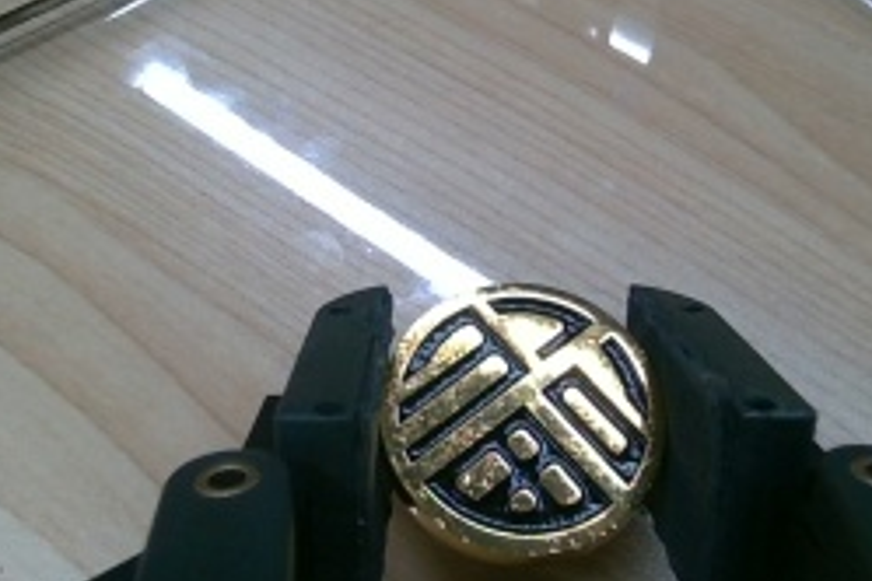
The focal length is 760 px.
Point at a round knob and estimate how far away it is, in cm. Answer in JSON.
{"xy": [520, 418], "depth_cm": 8.1}
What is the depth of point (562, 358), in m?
0.083
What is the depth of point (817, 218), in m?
0.134
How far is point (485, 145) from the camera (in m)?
0.140
